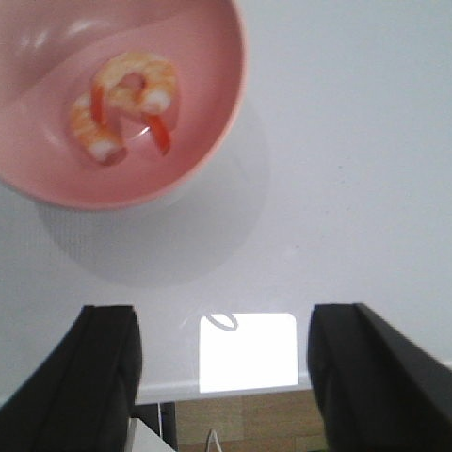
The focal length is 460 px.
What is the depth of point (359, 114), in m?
0.29
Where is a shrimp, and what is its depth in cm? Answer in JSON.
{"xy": [102, 143], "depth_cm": 25.5}
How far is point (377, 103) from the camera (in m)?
0.29
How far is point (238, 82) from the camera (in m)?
0.22
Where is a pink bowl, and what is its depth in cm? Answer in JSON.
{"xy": [19, 58], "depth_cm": 23.8}
